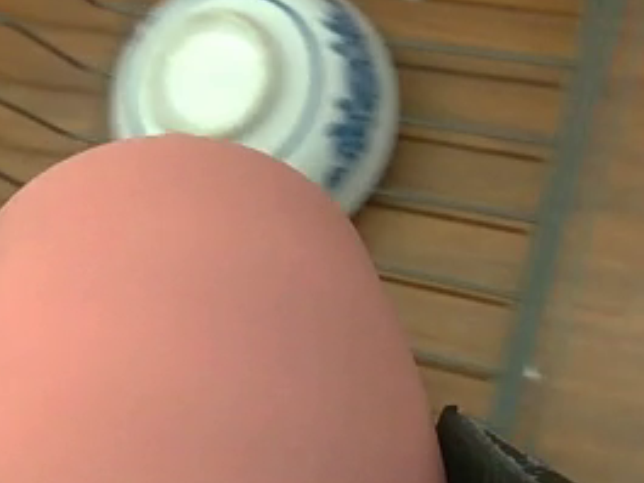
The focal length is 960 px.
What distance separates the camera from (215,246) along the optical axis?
12.9 cm

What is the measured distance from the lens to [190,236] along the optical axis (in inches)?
5.12

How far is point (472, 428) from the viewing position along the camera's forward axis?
13.7 cm

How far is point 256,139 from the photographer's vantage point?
353mm

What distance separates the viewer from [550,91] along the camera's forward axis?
0.411 metres

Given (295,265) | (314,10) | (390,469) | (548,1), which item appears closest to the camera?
(390,469)

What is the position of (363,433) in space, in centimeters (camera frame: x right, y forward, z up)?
(0.5, 11.1, -2.2)

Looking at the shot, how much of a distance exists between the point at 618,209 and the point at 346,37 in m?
0.128

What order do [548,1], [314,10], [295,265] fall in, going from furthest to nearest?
[548,1] → [314,10] → [295,265]

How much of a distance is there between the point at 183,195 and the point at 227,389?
0.146 ft

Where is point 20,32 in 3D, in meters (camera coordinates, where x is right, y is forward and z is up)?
(-0.150, 0.467, 0.104)

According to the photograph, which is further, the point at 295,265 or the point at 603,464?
the point at 603,464

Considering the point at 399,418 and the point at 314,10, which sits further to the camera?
the point at 314,10

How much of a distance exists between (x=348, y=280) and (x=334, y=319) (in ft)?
0.037

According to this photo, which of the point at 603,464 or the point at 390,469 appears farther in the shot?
the point at 603,464

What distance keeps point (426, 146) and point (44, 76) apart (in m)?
0.188

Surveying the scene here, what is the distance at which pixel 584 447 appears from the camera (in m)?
0.387

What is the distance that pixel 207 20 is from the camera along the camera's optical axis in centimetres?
35.9

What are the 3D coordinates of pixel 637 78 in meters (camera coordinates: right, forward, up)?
(0.123, 0.405, 0.064)

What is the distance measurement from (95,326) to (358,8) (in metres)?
0.342

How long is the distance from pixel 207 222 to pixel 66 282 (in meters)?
0.024

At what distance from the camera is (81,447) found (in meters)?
0.098

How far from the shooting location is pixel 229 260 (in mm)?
127
